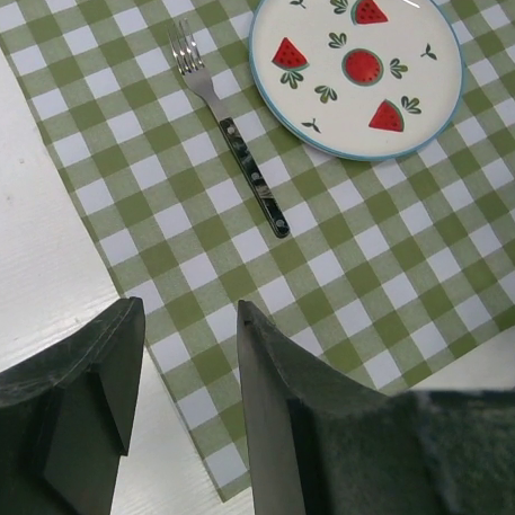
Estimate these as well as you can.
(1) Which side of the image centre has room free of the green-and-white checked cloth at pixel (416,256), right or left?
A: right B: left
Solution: B
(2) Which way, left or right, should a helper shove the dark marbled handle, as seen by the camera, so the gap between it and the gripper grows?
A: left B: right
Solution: B
